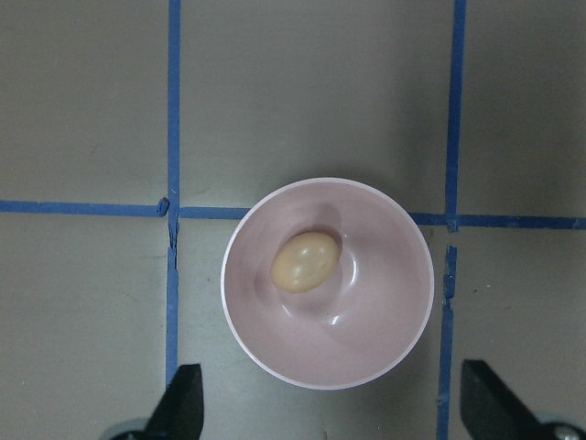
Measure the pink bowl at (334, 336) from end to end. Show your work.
Real span ~ 14.9 cm
Edges: (221, 283), (433, 283)
Span in pixels = 433 - 221 = 212 px
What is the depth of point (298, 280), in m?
0.33
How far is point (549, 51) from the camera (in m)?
0.35
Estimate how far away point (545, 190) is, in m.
0.36
